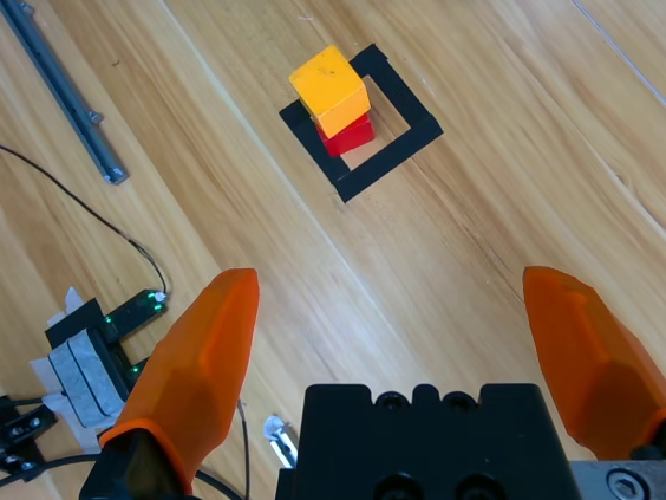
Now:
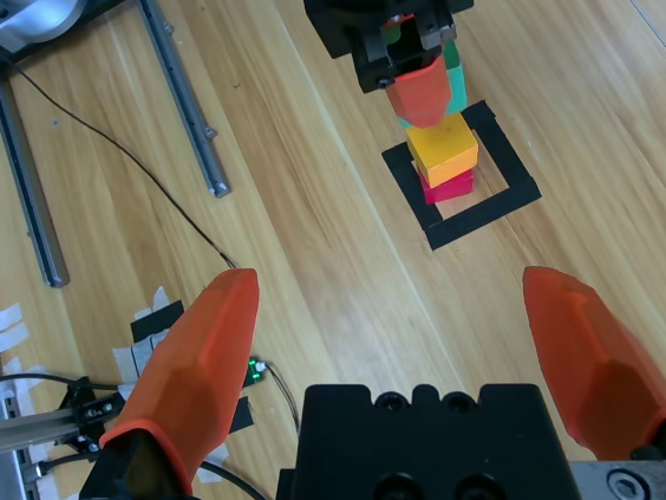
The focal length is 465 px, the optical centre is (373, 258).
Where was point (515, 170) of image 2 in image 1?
[414, 110]
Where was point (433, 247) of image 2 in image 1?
[345, 200]
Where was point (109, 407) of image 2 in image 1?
[36, 421]
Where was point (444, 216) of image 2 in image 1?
[351, 167]
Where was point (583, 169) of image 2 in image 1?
[480, 99]
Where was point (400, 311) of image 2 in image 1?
[322, 269]
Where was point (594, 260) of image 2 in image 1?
[502, 187]
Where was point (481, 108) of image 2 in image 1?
[372, 52]
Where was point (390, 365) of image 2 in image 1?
[320, 324]
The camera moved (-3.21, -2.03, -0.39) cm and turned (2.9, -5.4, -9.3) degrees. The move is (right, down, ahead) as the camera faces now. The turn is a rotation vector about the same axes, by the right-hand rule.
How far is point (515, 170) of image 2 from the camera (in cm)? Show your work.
Same point in image 1: (414, 110)
Lens distortion: small
Corrected for the turn = (414, 110) rotated by (-2.9, 5.4, 9.3) degrees = (479, 145)
Shift in x = 479 - 515 = -36 px
Pixels from centre = 479 - 373 = 106 px
Depth = (focal length × move right - pixels from centre × move ahead) / shift = (465 × (-3.21) - 106 × (-0.39)) / (-36) = (-1492.65 - (-41.34)) / (-36) = -1451.31 / (-36) = 40.3 cm
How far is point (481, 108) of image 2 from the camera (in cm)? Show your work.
Same point in image 1: (372, 52)
Lens distortion: small
Corrected for the turn = (372, 52) rotated by (-2.9, 5.4, 9.3) degrees = (446, 84)
Shift in x = 446 - 481 = -35 px
Pixels from centre = 446 - 373 = 73 px
Depth = (focal length × move right - pixels from centre × move ahead) / shift = (465 × (-3.21) - 73 × (-0.39)) / (-35) = (-1492.65 - (-28.47)) / (-35) = -1464.18 / (-35) = 41.8 cm
